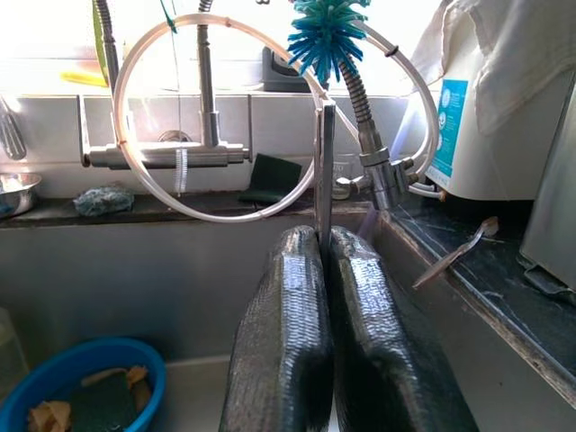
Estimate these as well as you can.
> Please report the distance between the lens and the thin metal utensil @ 325,170. [millimeters]
86 mm
> What's the distance from my viewpoint to the surface at 430,150 (millimeters)?
329 mm
> What is the Euclidean distance between the surface at 430,150 and the thin metal utensil @ 325,170 (millimeters)?
277 mm
> I want to know how far the surface at 67,247 is from the surface at 157,212. [millimeters]
112 mm
> Which is the more faraway one, the surface at 91,227 or the surface at 491,370?
the surface at 91,227
> Find which of the surface at 479,292 and the surface at 157,212 lies farther from the camera.
the surface at 157,212
